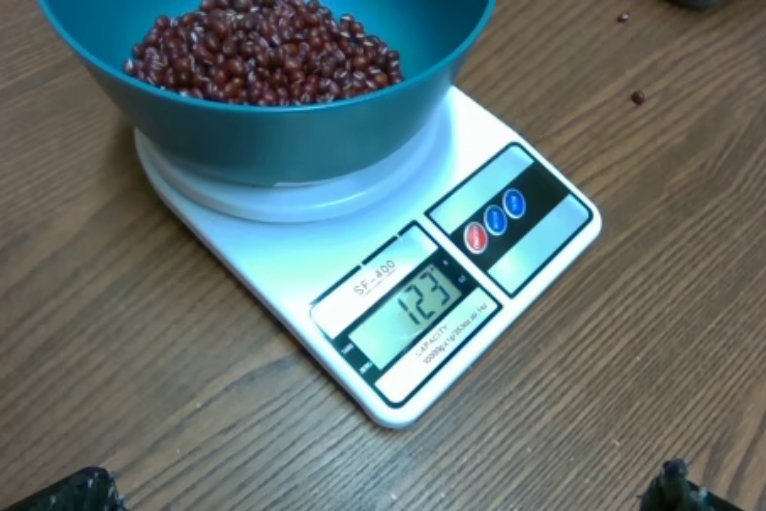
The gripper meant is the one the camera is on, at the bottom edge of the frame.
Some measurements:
Input: If the hand keeps moving straight where it points, how far until the fingertips are level with the white scale located at column 399, row 256 in centimeters? No need to be exact.
Output: 16 cm.
Input: Need to align with the teal bowl located at column 295, row 144: what's my horizontal and vertical correction in centimeters? No need to be exact.
Output: 3 cm to the left, 4 cm up.
Input: Tell me whether the jaws would still fall short of the teal bowl located at column 295, row 144 once pushed 8 cm along their axis. Reply YES or NO.
Output: YES.
